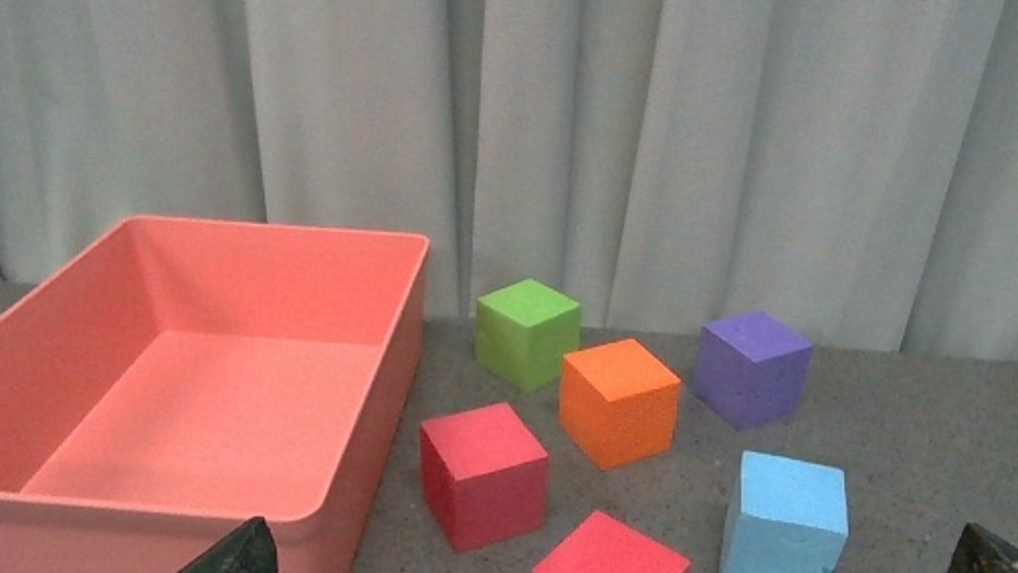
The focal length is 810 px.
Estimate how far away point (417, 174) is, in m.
0.66
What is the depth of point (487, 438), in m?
0.49
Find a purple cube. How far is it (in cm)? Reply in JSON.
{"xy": [750, 366], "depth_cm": 58.5}
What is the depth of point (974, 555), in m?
0.10
